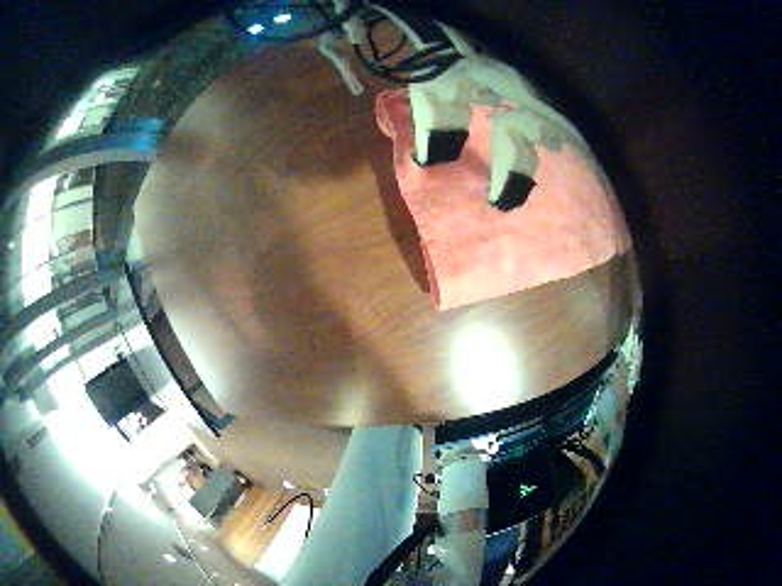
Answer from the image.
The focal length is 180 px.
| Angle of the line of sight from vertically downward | 14 deg |
